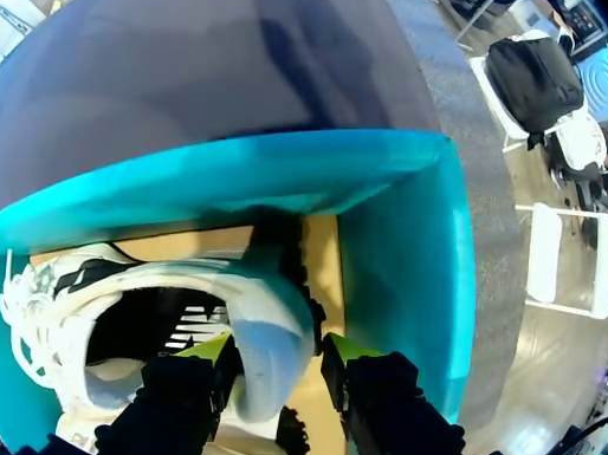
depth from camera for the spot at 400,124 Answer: 22.0 cm.
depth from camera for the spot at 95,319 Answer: 7.4 cm.
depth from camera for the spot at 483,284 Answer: 21.9 cm.
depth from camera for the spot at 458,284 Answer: 6.5 cm.
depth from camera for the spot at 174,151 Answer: 5.8 cm.
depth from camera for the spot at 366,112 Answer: 21.8 cm.
